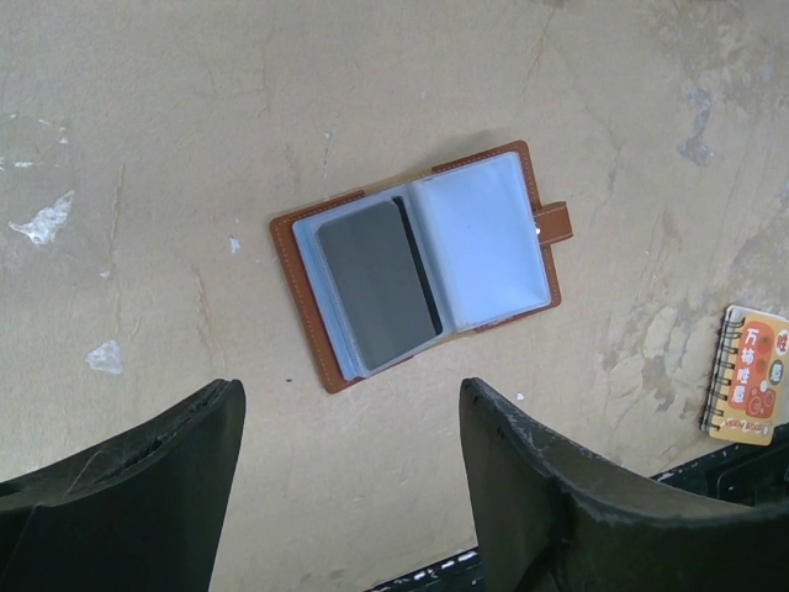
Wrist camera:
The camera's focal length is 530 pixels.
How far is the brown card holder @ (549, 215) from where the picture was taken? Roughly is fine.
0.31 metres

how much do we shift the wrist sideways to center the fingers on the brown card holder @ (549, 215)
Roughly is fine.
right 0.11 metres

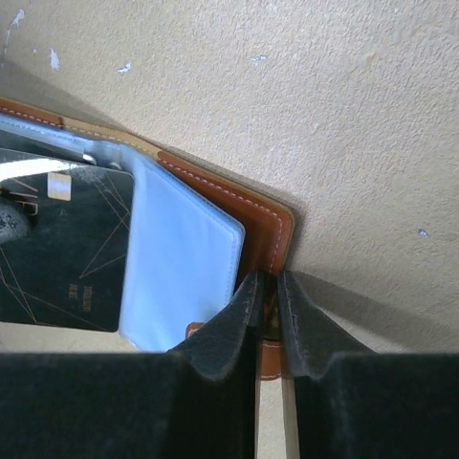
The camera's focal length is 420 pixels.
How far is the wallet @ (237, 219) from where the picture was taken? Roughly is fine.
0.15 metres

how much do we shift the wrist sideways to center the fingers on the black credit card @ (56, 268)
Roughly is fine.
left 0.09 metres

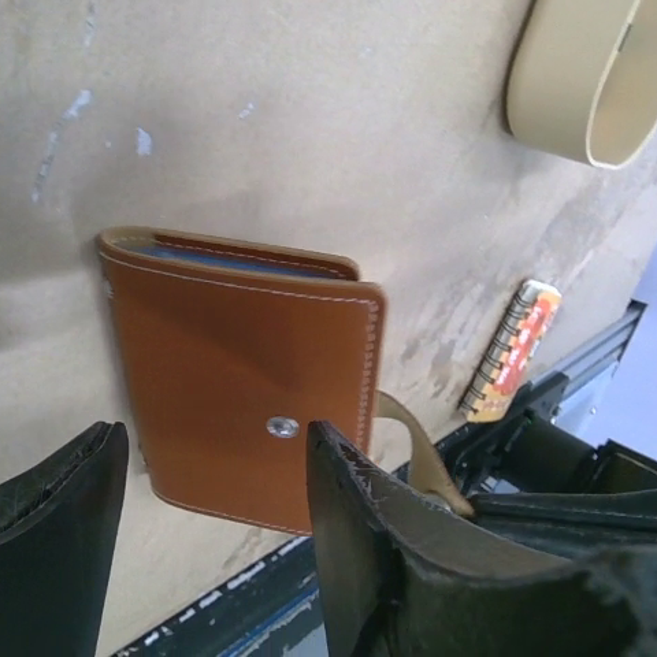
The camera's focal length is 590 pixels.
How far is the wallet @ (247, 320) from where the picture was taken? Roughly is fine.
0.16 metres

